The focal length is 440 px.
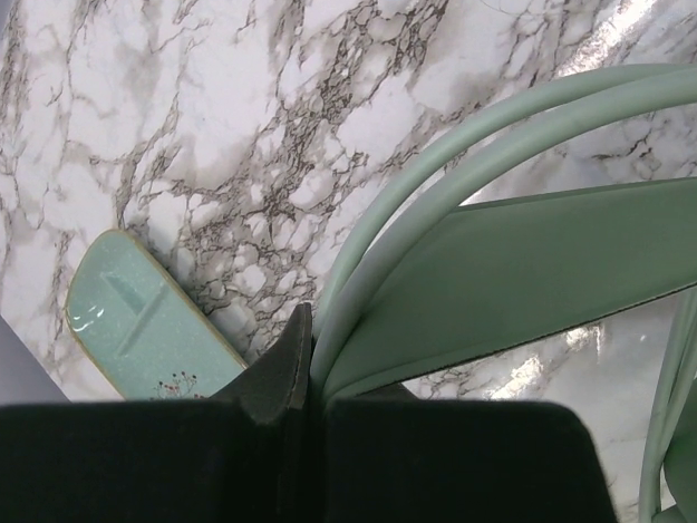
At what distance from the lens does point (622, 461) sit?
27.6 cm

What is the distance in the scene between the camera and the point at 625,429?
0.272 meters

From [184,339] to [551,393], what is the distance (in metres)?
0.298

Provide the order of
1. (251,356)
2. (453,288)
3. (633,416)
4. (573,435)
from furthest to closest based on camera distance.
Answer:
(251,356) > (633,416) > (453,288) > (573,435)

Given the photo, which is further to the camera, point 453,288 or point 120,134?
point 120,134

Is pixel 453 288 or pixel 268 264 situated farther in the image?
pixel 268 264

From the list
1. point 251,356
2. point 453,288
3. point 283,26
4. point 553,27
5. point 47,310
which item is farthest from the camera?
point 47,310

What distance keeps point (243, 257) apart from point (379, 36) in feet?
0.631

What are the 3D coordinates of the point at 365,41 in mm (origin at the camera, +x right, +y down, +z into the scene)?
(11, -145, 287)

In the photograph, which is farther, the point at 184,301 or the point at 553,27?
the point at 184,301

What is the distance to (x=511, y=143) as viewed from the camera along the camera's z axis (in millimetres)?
78

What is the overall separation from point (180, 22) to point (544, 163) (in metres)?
0.289

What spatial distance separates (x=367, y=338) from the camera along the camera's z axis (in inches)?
3.41

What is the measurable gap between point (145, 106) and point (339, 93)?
0.583ft

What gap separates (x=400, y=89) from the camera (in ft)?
0.934

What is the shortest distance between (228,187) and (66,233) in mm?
206

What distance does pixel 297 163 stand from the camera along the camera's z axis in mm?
323

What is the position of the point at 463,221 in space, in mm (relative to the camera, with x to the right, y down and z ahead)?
(26, -9, 98)

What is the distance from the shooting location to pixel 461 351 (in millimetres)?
75

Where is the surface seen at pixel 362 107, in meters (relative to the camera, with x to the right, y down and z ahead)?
(0.010, -0.104, 0.296)

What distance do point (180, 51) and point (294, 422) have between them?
0.362 m

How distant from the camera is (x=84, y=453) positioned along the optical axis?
3.2 centimetres

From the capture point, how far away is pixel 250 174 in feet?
1.116
